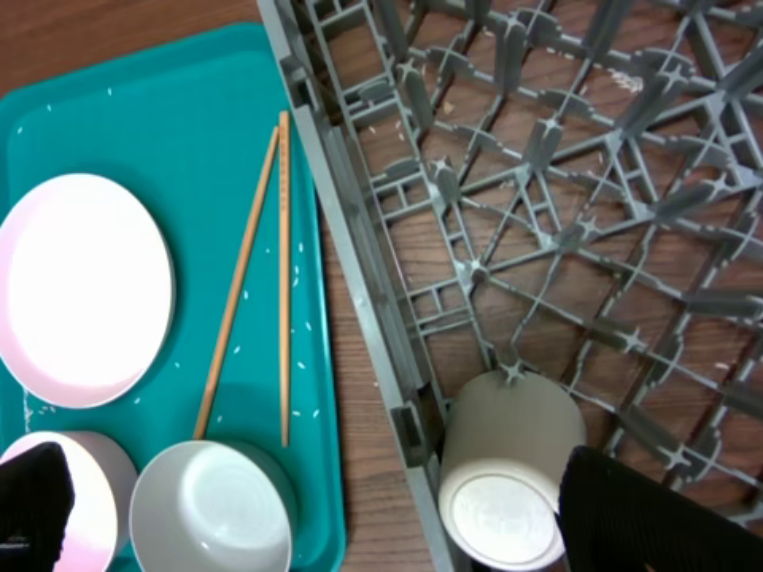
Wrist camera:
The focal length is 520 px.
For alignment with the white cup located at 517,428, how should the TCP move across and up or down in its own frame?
right 96 mm, then down 93 mm

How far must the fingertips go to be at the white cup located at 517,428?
~182 mm

